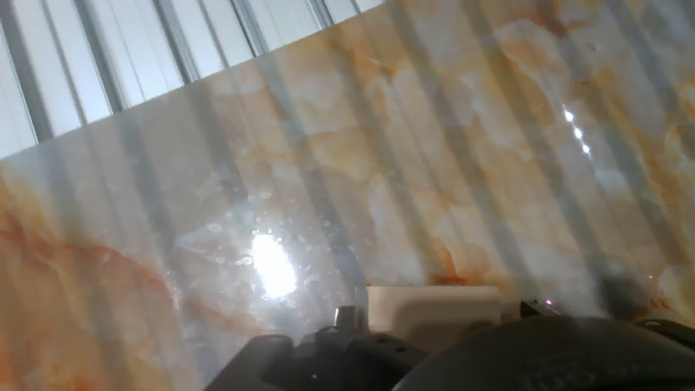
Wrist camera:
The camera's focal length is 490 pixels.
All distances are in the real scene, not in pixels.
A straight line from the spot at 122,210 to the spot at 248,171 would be 0.07 m long.
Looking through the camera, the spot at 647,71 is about 0.31 m away.
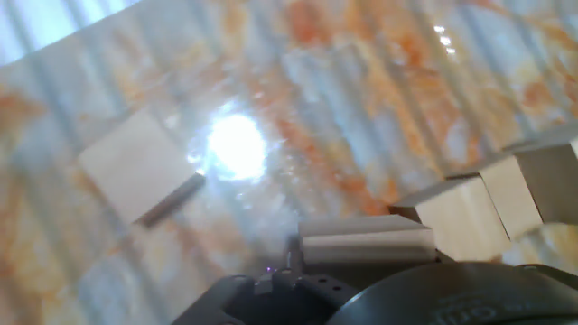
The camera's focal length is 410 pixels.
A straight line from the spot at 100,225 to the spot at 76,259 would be 0.03 m long.
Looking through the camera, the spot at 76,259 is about 0.33 m away.
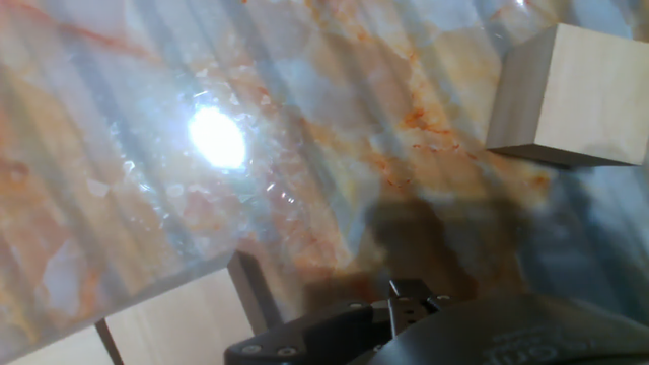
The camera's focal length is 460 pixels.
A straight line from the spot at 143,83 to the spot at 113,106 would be 0.02 m long.
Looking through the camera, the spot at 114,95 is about 0.26 m away.
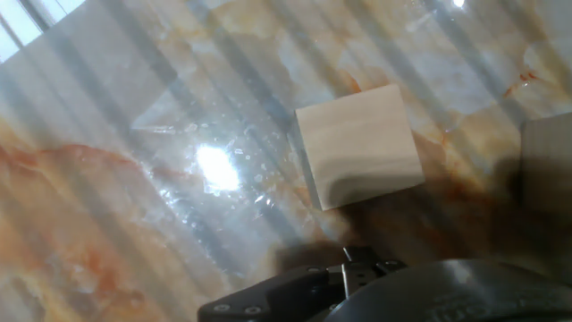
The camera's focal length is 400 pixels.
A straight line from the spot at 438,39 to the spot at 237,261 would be 0.21 m long.
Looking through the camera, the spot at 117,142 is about 0.28 m away.
